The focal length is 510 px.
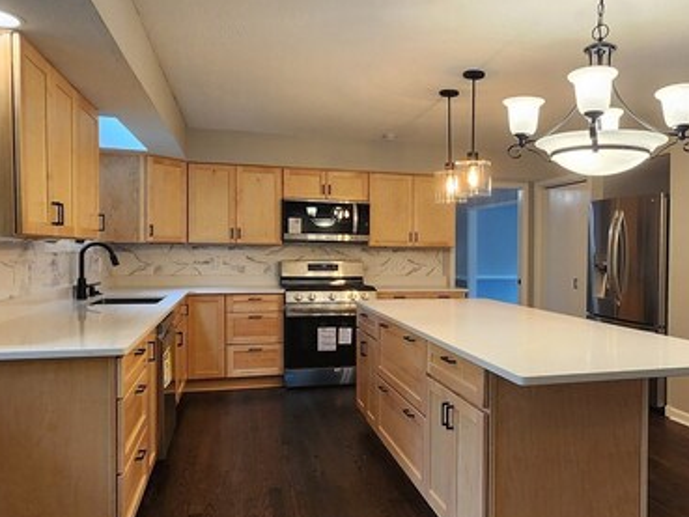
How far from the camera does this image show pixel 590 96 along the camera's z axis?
167 cm

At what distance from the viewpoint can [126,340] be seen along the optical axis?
1987mm

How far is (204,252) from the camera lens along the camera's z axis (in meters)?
4.91

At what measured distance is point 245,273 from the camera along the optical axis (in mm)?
4991

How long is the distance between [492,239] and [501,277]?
2.28ft

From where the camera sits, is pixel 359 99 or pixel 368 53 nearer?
pixel 368 53

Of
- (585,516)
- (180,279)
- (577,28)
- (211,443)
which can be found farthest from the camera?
(180,279)

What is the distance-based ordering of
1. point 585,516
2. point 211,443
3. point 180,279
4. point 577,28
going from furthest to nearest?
point 180,279, point 211,443, point 577,28, point 585,516

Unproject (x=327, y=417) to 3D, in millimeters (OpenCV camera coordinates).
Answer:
(-112, 1143, 3685)

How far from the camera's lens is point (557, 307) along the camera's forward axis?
17.3 ft

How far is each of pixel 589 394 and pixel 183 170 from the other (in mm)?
3856

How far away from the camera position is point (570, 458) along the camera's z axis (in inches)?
70.6

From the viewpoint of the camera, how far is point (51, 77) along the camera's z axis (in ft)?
7.31

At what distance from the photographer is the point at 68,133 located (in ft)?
8.09

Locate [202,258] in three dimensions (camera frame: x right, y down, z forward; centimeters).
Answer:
(-134, 0, 491)

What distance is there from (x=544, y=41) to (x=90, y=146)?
2487mm

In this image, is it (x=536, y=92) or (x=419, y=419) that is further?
(x=536, y=92)

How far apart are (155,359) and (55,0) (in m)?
1.72

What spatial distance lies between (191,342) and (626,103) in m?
3.80

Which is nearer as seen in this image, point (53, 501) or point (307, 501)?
point (53, 501)

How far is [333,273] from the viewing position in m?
5.02

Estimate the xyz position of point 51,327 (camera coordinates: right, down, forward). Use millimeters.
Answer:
(-1281, 303, 2302)

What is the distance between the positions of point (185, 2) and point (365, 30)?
818 mm
